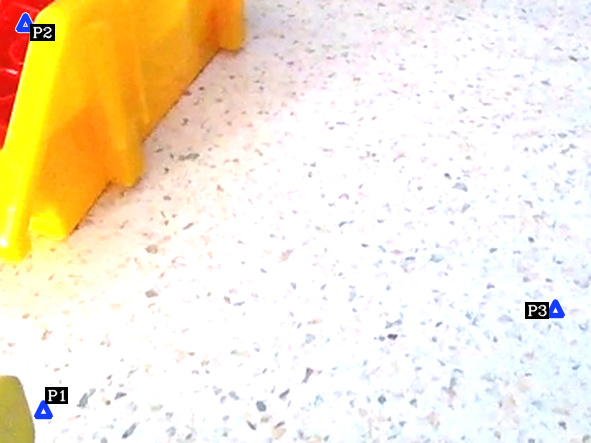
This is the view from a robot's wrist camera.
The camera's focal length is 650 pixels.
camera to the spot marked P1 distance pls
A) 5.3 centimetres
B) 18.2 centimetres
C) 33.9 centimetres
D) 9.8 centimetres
B) 18.2 centimetres
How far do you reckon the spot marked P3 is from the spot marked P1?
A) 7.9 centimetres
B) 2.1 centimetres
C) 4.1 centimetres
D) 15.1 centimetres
D) 15.1 centimetres
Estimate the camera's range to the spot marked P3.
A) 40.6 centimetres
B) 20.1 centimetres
B) 20.1 centimetres
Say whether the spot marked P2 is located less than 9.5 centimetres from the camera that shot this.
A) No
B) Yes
A) No
